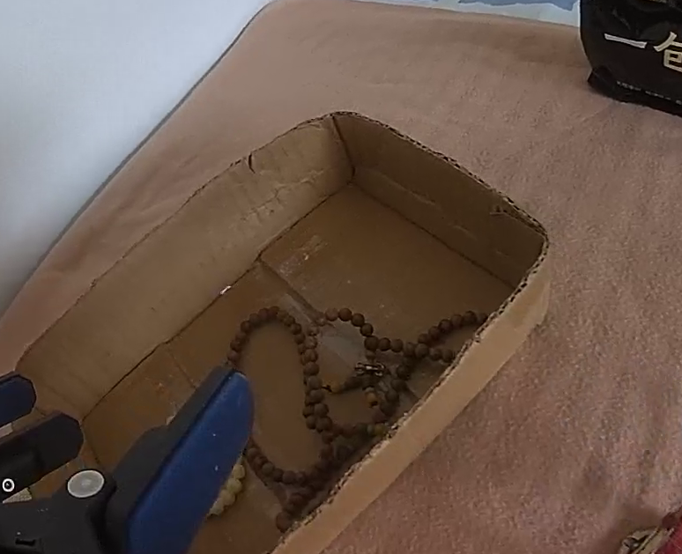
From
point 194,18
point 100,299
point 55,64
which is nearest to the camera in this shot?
point 100,299

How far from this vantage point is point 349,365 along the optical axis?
0.276m

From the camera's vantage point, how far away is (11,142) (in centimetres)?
37.7

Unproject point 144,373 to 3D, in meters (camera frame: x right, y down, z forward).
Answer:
(-0.121, 0.060, 0.311)

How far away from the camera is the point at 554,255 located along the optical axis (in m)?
0.283

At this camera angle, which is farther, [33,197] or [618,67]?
[33,197]

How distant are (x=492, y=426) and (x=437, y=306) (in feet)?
0.232

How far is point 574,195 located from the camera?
303 millimetres

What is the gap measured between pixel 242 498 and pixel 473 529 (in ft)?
0.362

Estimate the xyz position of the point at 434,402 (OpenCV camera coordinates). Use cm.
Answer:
(3.5, 5.0, 20.6)

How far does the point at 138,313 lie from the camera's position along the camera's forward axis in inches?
11.96

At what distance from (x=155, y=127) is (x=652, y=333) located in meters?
0.449

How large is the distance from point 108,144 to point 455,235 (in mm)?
335

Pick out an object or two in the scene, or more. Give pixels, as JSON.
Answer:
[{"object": "cream bead bracelet", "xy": [230, 491]}, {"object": "long brown bead necklace", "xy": [329, 389]}, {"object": "shallow cardboard box", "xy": [515, 328]}]

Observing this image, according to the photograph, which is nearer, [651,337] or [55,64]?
[651,337]

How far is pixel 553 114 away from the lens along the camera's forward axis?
1.139 feet

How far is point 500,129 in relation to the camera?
352 mm

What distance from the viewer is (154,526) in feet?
0.256
